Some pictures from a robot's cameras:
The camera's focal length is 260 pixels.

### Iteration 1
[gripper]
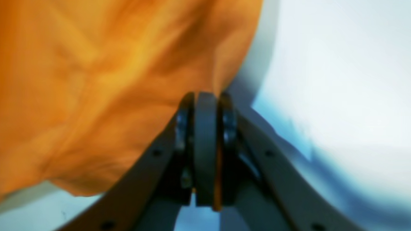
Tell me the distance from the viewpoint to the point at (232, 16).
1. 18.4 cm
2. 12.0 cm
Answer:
2
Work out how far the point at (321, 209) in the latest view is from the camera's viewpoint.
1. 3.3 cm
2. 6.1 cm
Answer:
2

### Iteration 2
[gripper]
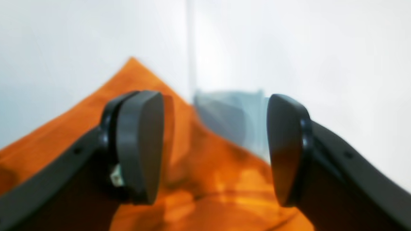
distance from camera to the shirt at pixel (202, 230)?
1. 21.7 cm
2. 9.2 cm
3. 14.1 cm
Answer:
3
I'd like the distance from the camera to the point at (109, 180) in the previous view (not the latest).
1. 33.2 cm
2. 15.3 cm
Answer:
2
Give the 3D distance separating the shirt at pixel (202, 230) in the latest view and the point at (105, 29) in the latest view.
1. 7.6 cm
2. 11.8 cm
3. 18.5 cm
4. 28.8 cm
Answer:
2
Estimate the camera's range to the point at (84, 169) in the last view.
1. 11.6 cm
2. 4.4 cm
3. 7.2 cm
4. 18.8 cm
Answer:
3
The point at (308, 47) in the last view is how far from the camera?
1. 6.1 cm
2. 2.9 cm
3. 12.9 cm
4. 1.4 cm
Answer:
3
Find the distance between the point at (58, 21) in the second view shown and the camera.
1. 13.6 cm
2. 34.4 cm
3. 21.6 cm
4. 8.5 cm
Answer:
1
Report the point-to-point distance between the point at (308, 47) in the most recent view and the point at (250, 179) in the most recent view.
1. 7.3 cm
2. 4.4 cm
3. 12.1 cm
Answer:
1
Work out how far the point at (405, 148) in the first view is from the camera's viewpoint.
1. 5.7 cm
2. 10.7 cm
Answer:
2
